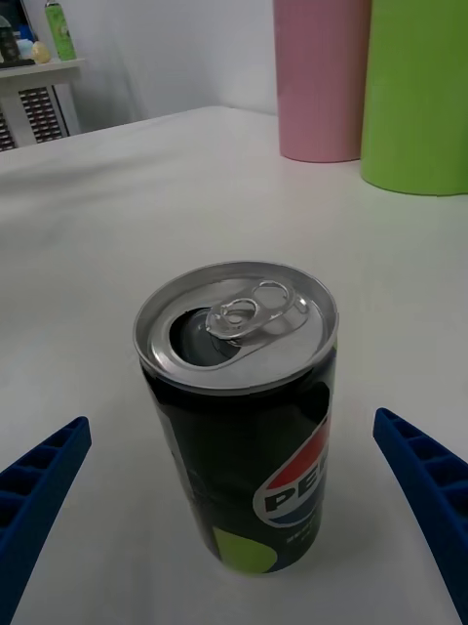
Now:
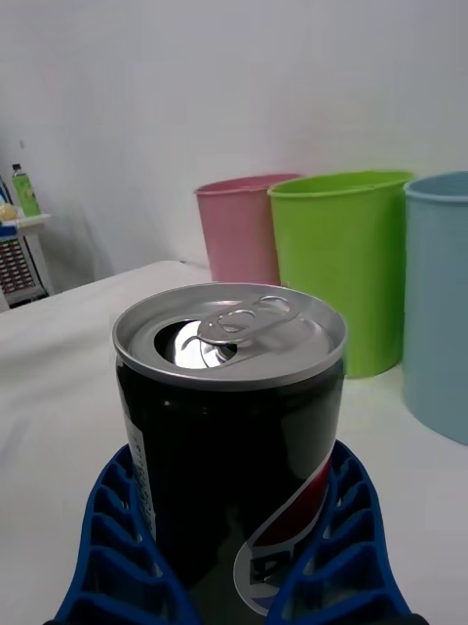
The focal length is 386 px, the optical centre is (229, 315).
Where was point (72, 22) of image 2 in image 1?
out of view
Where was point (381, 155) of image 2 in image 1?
out of view
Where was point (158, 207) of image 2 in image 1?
[211, 37]
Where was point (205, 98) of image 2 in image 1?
out of view
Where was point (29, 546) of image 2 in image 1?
[75, 304]
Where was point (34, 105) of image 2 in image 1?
out of view
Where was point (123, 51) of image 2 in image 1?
out of view
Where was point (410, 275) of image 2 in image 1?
out of view
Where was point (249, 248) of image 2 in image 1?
[331, 40]
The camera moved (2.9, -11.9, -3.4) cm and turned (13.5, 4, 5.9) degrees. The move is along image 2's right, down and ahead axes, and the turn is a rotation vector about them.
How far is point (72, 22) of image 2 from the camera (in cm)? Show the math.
In image 1: out of view, so can't triangulate
Depth by eye ≈ 101.2 cm
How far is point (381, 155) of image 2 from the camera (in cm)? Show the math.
In image 1: out of view, so can't triangulate
Depth by eye ≈ 48.7 cm
